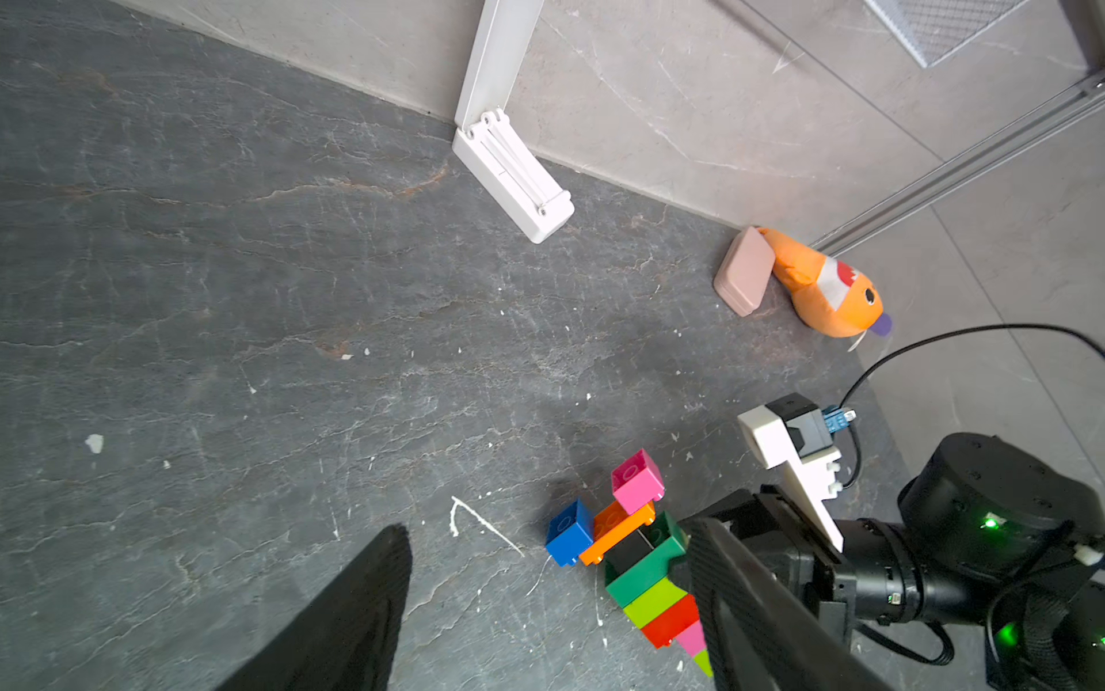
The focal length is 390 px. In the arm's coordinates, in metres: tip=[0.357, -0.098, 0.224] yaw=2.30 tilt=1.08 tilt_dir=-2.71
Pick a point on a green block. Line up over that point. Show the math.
Green block: pixel (650, 577)
Where the gripper would land: (400, 565)
Offset right in the picture ≈ 0.165 m
Offset up in the picture ≈ -0.008 m
Picture right, in the arm's axes = (cos(yaw), sin(yaw)) = (cos(2.30), sin(2.30)) = (-0.666, 0.746)
Picture up, in the arm's axes = (-sin(yaw), cos(yaw)) = (-0.746, -0.666)
Move = offset right × picture right + offset up × picture up = 0.165 × (-0.666, 0.746) + (-0.008) × (-0.746, -0.666) = (-0.104, 0.128) m
Goal = tip + move = (0.357, -0.098) + (-0.104, 0.128) = (0.253, 0.030) m
Length of the move = √((-0.104)² + 0.128²) = 0.165 m
Lined up before the move (within 0.02 m)? 0.165 ≥ 0.02, so no
